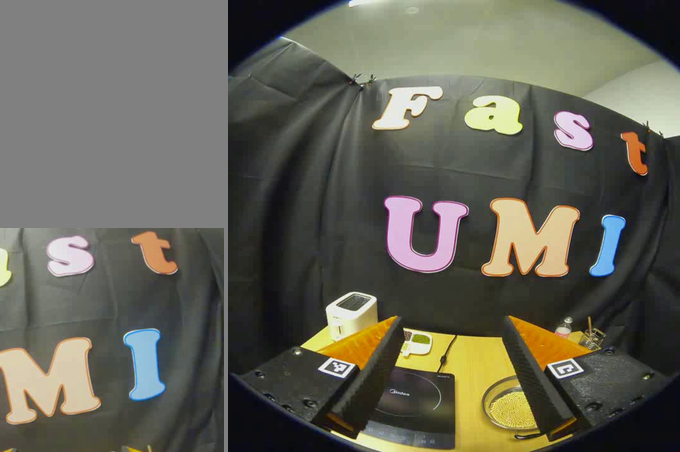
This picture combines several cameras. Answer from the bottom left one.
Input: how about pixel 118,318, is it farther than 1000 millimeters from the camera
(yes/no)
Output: no
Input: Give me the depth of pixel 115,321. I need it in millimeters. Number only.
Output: 780
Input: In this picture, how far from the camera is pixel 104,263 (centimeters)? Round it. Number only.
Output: 81
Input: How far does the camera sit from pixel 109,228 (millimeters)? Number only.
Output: 845
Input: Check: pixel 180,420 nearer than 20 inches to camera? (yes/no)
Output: no
